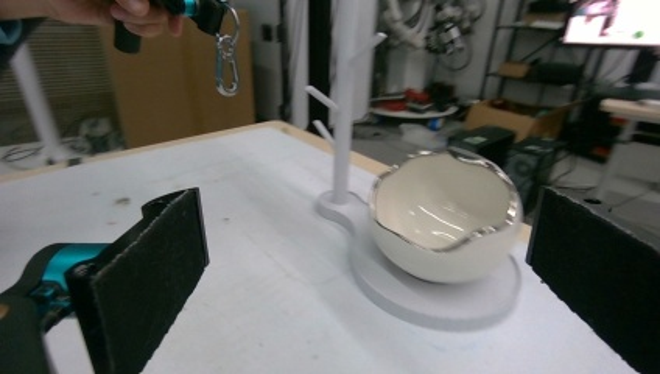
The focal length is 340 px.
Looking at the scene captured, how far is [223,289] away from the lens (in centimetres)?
32.0

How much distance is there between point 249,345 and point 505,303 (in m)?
0.218

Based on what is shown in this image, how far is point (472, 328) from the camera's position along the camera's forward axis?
0.281 m

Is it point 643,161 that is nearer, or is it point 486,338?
point 486,338

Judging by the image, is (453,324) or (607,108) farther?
(607,108)

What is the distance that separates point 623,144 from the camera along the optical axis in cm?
144.1

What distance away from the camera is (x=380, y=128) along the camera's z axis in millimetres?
3051

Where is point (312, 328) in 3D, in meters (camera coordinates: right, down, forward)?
(-0.015, 0.118, 0.283)

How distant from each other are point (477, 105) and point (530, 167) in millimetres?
1160

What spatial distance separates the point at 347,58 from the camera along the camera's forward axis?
36.6 centimetres

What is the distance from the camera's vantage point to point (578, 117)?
2403 millimetres

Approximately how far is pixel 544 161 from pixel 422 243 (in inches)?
62.13

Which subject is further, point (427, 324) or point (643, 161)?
point (643, 161)

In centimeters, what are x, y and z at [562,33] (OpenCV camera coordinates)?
(97.8, -64.1, 140.7)

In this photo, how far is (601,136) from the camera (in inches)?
90.70

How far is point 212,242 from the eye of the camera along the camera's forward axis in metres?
0.383

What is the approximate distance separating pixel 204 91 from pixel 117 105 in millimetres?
471
